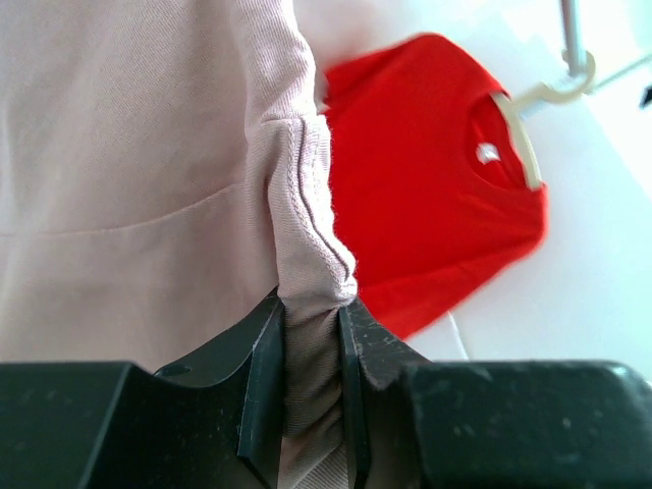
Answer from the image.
Prompt: Along the viewing direction, how far away is point x=422, y=172? In millimetres, please.
Response: 642 millimetres.

Prompt: From the camera, how far is point x=274, y=153? In millimetres, please.
Response: 112 millimetres.

Prompt: Give me the depth of point x=345, y=334. In millimetres, please.
Response: 95 millimetres.

Prompt: depth from camera for point x=142, y=175
In millimetres, please.
Response: 170 millimetres.

Prompt: Could you estimate how far point x=47, y=339 is from the camera? In millimetres, please.
Response: 183 millimetres.

